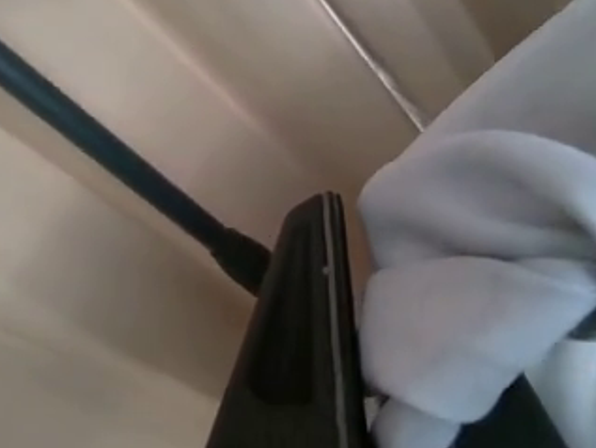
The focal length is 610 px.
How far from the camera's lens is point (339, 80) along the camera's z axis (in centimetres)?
63.6

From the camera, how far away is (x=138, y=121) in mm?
629

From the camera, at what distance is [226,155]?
65.5 centimetres

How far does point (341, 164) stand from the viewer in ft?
2.253

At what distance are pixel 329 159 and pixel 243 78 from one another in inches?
5.27

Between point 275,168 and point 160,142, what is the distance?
0.124 metres

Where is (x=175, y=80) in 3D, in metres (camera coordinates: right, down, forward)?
(-0.119, -0.140, 0.606)

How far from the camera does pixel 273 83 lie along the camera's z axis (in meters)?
0.622

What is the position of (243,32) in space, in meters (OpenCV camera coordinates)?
(-0.052, -0.181, 0.591)

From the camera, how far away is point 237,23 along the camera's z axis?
1.922 ft

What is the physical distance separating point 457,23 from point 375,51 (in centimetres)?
8.5

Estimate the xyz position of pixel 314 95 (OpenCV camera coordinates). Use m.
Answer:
(0.017, -0.131, 0.634)

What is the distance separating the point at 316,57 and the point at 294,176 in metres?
0.132

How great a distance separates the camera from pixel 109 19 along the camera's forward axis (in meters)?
0.568

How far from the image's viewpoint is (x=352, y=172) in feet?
2.273

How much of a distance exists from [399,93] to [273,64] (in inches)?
5.47

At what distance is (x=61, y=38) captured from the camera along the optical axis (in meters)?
0.572
